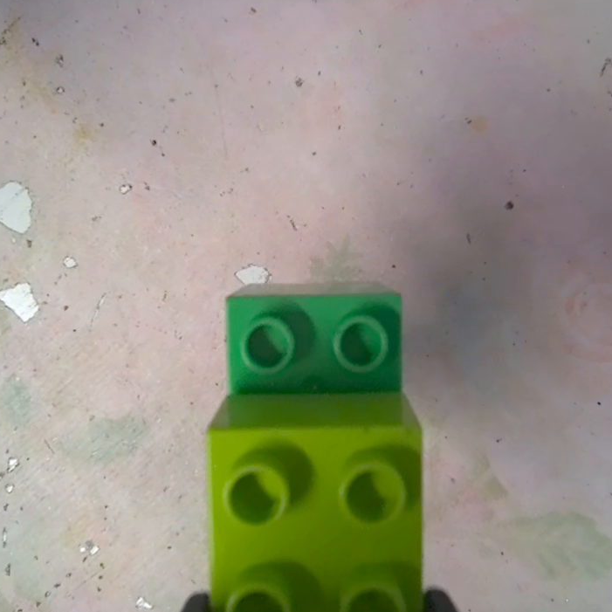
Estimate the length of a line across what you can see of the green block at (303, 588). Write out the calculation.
Actual size ≈ 3.0 cm
Opposite edges: (211, 589), (421, 588)
Size in the image = √((421 - 211)² + (589 - 588)²) = 210 px
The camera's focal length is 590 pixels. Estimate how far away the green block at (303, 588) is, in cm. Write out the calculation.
Distance from the camera = focal length · actual size / size in the image = 590 · 3.0 / 210 = 8.4 cm
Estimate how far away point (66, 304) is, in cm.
24.1
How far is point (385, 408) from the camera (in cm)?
9.1
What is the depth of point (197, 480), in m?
0.247
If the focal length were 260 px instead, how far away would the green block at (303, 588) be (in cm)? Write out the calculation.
Distance from the camera = focal length · actual size / size in the image = 260 · 3.0 / 210 = 3.7 cm
